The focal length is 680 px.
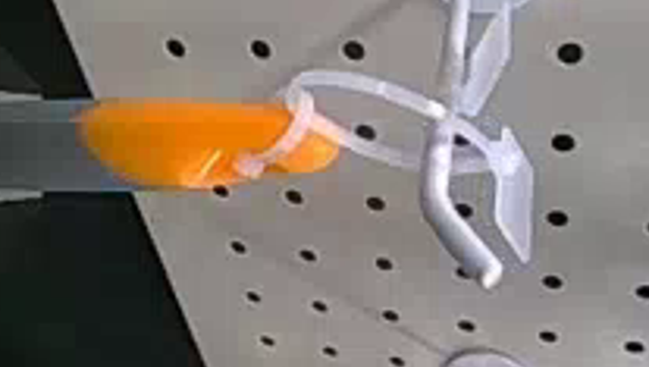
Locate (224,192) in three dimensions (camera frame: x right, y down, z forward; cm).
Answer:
(-3.7, 0.3, 24.8)

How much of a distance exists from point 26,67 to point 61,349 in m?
0.20

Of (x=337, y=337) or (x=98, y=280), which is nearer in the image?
(x=337, y=337)

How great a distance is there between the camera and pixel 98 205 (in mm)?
297

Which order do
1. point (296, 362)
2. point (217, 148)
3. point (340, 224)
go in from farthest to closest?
point (296, 362)
point (340, 224)
point (217, 148)

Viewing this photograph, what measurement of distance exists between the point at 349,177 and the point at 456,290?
6.0cm

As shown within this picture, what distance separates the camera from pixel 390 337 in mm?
274

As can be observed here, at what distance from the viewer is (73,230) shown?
31.4cm

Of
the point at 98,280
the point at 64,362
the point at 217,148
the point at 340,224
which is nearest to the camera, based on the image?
the point at 217,148

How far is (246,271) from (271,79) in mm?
95

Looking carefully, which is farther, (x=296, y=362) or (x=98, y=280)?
(x=98, y=280)

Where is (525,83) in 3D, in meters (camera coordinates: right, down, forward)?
(0.054, -0.027, 0.183)

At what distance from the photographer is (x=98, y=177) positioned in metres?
0.12

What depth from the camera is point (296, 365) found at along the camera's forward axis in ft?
1.00

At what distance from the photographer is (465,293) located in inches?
9.62

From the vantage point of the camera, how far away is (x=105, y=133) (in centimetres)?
12.2

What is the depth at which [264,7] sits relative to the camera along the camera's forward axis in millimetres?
191

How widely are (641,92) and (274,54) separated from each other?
0.10 metres

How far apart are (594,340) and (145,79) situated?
0.18m

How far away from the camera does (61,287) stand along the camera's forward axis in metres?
0.35

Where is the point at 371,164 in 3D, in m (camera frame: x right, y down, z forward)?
(0.015, -0.006, 0.217)

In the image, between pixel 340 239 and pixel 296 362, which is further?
pixel 296 362
